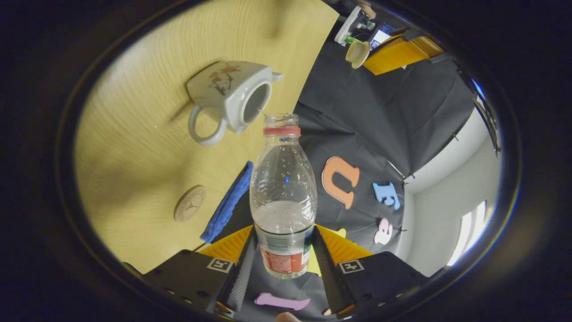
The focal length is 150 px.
What distance separates the spot at 287,137 from the camera? Use a full sentence.
The camera's distance to the spot at 287,137 comes out to 10.7cm.
Find the distance between the spot at 309,213 and the camera. Use a full sentence.
From the viewpoint of this photo, the spot at 309,213 is 10.9cm away.
Is the spot at 378,233 nearer to the camera than the spot at 286,213, or the other way round? Use a full sentence.
When the spot at 286,213 and the spot at 378,233 are compared by distance to the camera, the closer is the spot at 286,213.
Distance of the spot at 333,137 from the lens? Use a full sentence.
The spot at 333,137 has a depth from the camera of 102.3cm.
Depth check: is the spot at 203,254 in front of the spot at 262,205 from the camera's point of view?
Yes.
Straight-line distance, the spot at 309,213 to the spot at 286,213? Use a full sentence.
The straight-line distance between the spot at 309,213 and the spot at 286,213 is 2.0cm.
